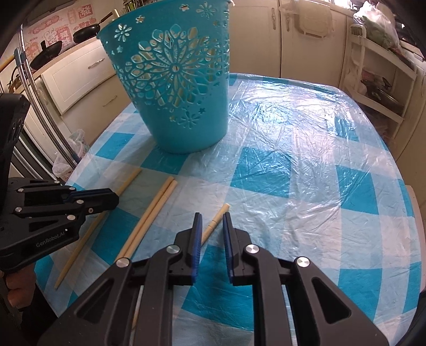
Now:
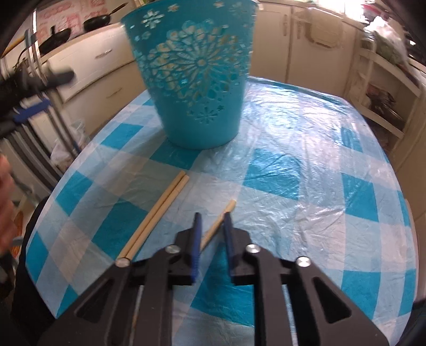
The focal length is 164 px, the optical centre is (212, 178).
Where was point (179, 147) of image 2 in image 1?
[168, 152]
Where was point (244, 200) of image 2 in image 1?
[231, 201]
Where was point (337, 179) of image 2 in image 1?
[331, 172]
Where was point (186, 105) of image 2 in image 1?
[167, 111]
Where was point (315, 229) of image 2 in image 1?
[307, 227]
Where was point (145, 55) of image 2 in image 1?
[122, 67]
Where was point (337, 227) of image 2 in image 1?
[332, 224]
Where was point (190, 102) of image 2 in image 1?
[171, 108]
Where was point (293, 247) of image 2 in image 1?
[283, 248]
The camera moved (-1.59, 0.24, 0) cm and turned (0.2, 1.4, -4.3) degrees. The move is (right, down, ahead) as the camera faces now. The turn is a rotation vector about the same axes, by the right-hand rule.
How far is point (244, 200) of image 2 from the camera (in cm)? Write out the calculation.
Match in image 1: (231, 201)
Lens distortion: small
Without the rotation = (231, 201) rotated by (-0.2, -1.4, 4.3) degrees = (225, 203)
Disparity in x = 225 - 244 = -19 px
Pixels from centre = 225 - 212 = 13 px
Depth = (focal length * move right - pixels from centre * move ahead) / disparity = (164 * (-1.59) - 13 * 0) / (-19) = (-260.76 - 0) / (-19) = -260.76 / (-19) = 13.7 cm
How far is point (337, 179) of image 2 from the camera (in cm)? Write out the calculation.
Match in image 1: (331, 172)
Lens distortion: too large to triangulate
Depth ~ 14.3 cm
